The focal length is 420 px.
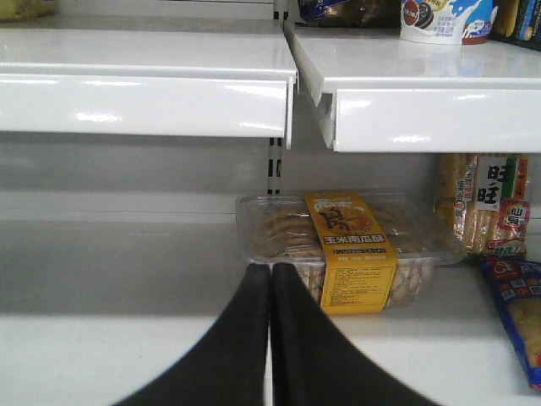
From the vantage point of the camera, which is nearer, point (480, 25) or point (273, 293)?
point (273, 293)

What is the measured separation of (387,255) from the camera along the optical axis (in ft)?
1.38

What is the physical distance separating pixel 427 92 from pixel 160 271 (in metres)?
0.44

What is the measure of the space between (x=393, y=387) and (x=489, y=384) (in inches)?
16.16

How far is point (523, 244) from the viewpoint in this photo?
21.61 inches

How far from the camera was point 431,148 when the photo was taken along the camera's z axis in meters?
0.19

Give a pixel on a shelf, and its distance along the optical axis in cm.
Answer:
[128,339], 43.7 cm

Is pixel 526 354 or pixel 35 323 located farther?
pixel 35 323

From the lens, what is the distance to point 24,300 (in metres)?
0.49

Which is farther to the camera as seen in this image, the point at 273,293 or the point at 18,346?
the point at 18,346

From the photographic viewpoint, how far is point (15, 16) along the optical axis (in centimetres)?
40.8

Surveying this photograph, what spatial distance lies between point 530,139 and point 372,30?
0.827ft

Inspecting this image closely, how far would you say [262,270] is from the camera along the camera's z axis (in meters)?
0.11

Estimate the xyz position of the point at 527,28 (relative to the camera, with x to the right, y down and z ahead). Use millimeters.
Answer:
(184, -114, 300)

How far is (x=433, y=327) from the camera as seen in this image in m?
0.46

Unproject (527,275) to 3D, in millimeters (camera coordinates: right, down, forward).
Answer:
(301, 102, 492)

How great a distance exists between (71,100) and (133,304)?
1.093ft

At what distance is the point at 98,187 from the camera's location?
24.54 inches
